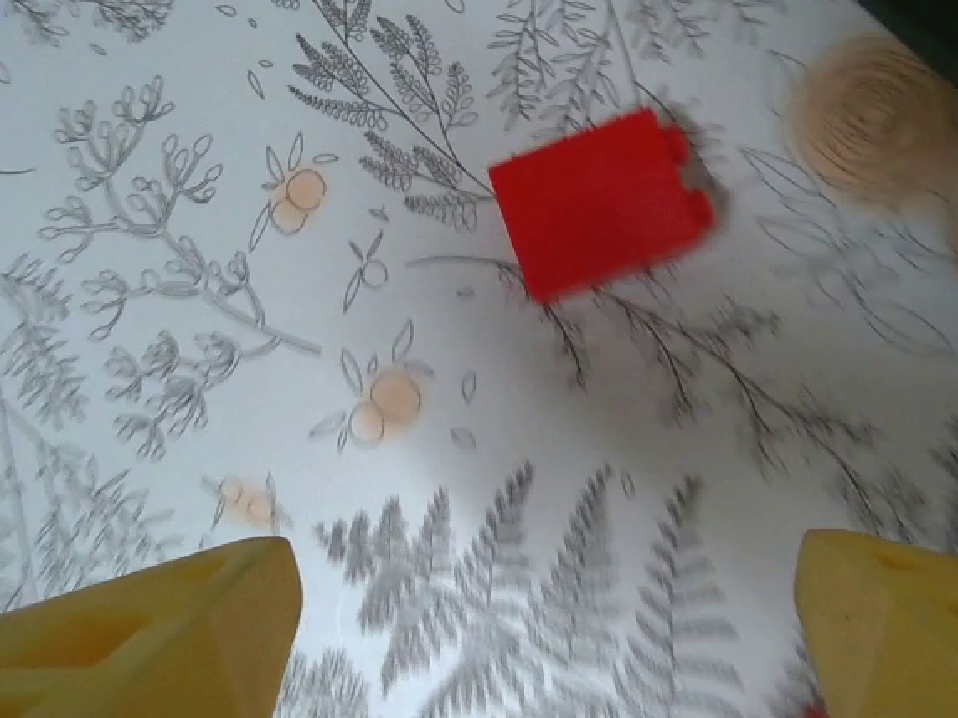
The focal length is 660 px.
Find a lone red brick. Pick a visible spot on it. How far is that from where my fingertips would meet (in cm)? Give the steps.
Where the fingertips would meet: pixel (549, 564), depth: about 9.3 cm
Lone red brick: pixel (600, 225), depth: about 13.9 cm
Forward = object depth - fingertip depth = 13.9 - 9.3 = 4.6 cm
Right of the fingertips: about 1.1 cm
Down from the fingertips: about -5.5 cm
Distance = sqrt(forward^2 + right^2 + down^2) = sqrt(4.6^2 + 1.1^2 + (-5.5)^2) = 7.3 cm
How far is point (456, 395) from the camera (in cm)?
15.5
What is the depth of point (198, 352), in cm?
16.5
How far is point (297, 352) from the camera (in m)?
0.16
